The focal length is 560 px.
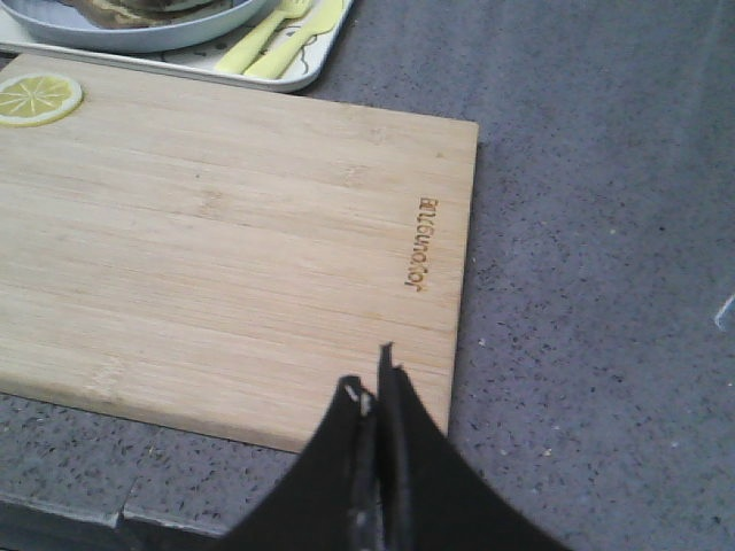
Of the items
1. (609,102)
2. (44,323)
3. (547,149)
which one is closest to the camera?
(44,323)

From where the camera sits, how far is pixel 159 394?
238 mm

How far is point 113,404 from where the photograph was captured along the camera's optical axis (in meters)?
0.238

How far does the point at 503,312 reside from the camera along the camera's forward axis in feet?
0.975

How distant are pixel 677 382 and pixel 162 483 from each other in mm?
238

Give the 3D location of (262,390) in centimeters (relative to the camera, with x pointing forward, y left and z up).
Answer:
(24.1, 4.3, -5.5)

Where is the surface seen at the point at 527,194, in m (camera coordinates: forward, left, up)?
(0.364, -0.105, 0.043)

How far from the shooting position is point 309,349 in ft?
0.838

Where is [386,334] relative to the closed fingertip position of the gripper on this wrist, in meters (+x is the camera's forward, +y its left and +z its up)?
(0.146, -0.008, -0.002)

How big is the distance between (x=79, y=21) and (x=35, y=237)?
0.276 meters

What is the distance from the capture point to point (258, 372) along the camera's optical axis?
24.7cm

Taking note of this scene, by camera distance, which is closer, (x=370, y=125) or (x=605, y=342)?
(x=605, y=342)

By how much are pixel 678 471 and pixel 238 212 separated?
245mm

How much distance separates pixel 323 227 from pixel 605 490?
18.2 centimetres

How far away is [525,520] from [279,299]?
0.216 metres

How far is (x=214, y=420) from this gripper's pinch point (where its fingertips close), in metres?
0.137

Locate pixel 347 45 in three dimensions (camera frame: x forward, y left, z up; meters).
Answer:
(0.484, 0.014, 0.185)

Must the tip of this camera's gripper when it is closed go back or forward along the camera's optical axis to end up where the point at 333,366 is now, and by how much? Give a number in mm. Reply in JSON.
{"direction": "forward", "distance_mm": 134}

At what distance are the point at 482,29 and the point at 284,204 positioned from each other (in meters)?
0.310

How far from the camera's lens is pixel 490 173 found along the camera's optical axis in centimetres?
37.6

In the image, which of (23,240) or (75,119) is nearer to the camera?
(23,240)

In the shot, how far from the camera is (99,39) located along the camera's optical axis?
0.414 m

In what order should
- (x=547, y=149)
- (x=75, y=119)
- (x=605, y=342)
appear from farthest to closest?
(x=547, y=149)
(x=75, y=119)
(x=605, y=342)

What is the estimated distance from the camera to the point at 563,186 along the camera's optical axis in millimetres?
371

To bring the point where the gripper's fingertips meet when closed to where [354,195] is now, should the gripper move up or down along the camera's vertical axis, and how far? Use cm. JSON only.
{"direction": "up", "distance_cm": 7.0}

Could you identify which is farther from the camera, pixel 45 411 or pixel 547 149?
pixel 547 149

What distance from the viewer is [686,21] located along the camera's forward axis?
0.555 meters
